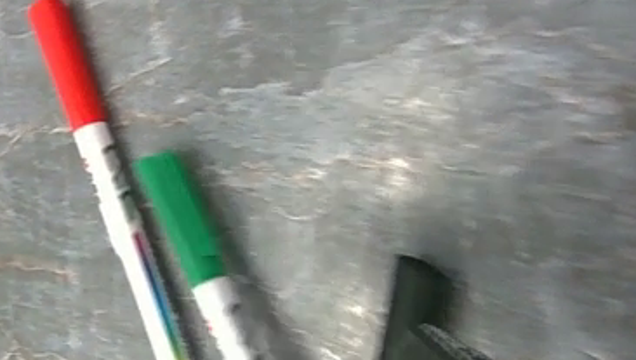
Camera distance of the spot at pixel (421, 84)?
Answer:
0.184 m
Identify whichever of the spot at pixel (193, 18) and the spot at pixel (511, 260) lies farther from the camera.
Answer:
the spot at pixel (193, 18)
The spot at pixel (402, 233) and the spot at pixel (143, 138): which is further from the camera?
Answer:
the spot at pixel (143, 138)
What is the depth value of the spot at pixel (92, 153)?
Answer:
0.219 m
Camera-to-spot at pixel (125, 54) range?
Answer:
0.223 m
How far from the spot at pixel (193, 18) is the spot at pixel (143, 138)?
Answer:
0.038 m
Please estimate how far the spot at pixel (511, 260) lies from the spot at pixel (421, 84).
Answer:
0.045 m
